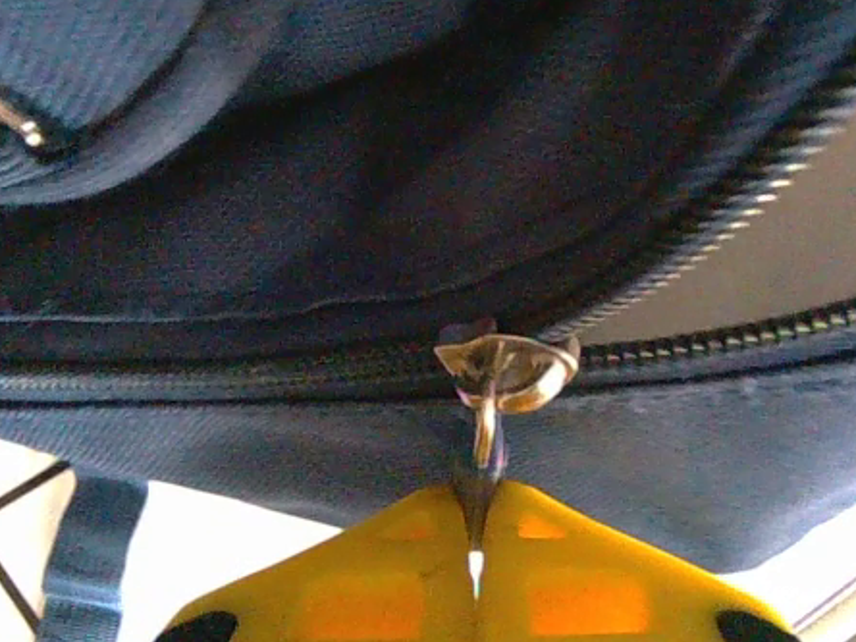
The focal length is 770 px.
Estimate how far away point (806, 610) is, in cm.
29.2
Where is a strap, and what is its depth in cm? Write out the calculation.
Position in the image: (78, 629)
Opposite edges: (46, 588), (119, 604)
Size in pixels = sqrt((119 - 46)**2 + (604 - 588)**2) = 75 px
Actual size ~ 2.4 cm
Distance = focal length * actual size / size in pixels = 770 * 2.4 / 75 = 24.6 cm
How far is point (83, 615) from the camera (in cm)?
24.4
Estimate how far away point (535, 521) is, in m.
0.08
